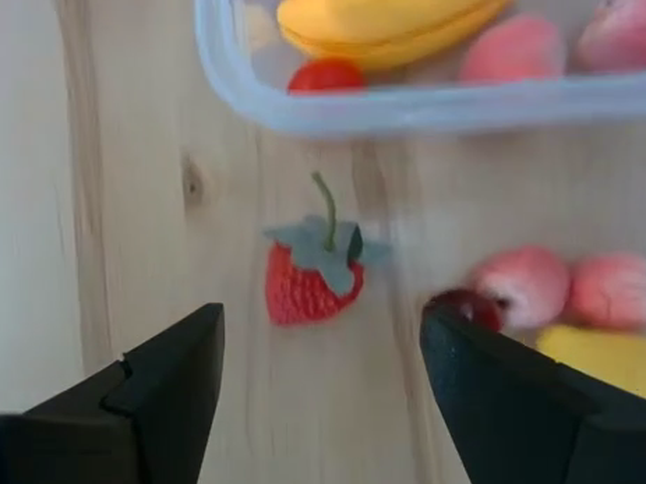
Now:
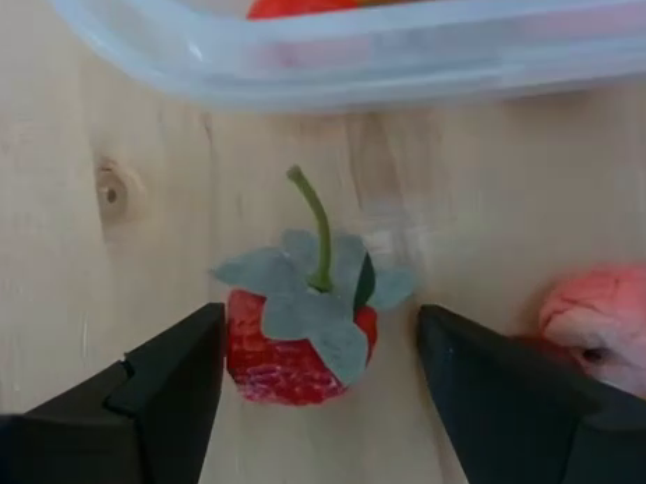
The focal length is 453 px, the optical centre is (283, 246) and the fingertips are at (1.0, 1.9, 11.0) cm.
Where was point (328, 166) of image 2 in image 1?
[338, 177]
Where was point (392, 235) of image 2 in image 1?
[380, 224]
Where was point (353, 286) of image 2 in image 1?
[351, 250]
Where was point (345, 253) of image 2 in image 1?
[343, 226]
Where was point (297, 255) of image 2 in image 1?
[314, 230]
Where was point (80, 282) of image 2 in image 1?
[167, 245]
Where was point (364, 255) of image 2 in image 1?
[355, 227]
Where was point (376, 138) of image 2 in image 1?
[371, 161]
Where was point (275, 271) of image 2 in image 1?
[299, 238]
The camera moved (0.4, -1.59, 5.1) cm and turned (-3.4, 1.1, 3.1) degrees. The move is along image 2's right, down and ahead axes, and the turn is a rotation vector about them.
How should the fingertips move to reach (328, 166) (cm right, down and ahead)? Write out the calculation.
In image 1: (338, 177)
Lens distortion: small
With the camera's turn undone = (338, 177) rotated by (3.4, -1.1, -3.1) degrees = (325, 147)
Parallax in y = 147 - 166 = -19 px
Pixels from centre = 147 - 246 = -99 px
Depth = (focal length × move down - pixels from centre × move ahead) / parallax = (453 × (-1.59) - (-99) × 5.1) / (-19) = (-720.27 - (-504.9)) / (-19) = -215.37 / (-19) = 11.3 cm
Right of the camera = (x - centre x) × depth / focal length = (328 - 283) × 11.3 / 453 = 1.1 cm
Down from the camera = (y - centre y) × depth / focal length = (166 - 246) × 11.3 / 453 = -2.0 cm
From the fingertips = (right, down, depth) - fingertips = (1.1, -2.0, 11.3) - (1.0, 1.9, 11.0) = (0.1, -3.9, 0.3) cm
Would closing now pinch that exact spot? no
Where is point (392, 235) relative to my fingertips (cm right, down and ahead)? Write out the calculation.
In image 1: (380, 224)
Lens distortion: small
With the camera's turn undone = (380, 224) rotated by (3.4, -1.1, -3.1) degrees = (369, 192)
Parallax in y = 192 - 235 = -43 px
Pixels from centre = 192 - 246 = -54 px
Depth = (focal length × move down - pixels from centre × move ahead) / parallax = (453 × (-1.59) - (-54) × 5.1) / (-43) = (-720.27 - (-275.4)) / (-43) = -444.87 / (-43) = 10.3 cm
Right of the camera = (x - centre x) × depth / focal length = (392 - 283) × 10.3 / 453 = 2.5 cm
Down from the camera = (y - centre y) × depth / focal length = (235 - 246) × 10.3 / 453 = -0.3 cm
From the fingertips = (right, down, depth) - fingertips = (2.5, -0.3, 10.3) - (1.0, 1.9, 11.0) = (1.5, -2.2, -0.7) cm
Would closing now pinch that exact spot? no
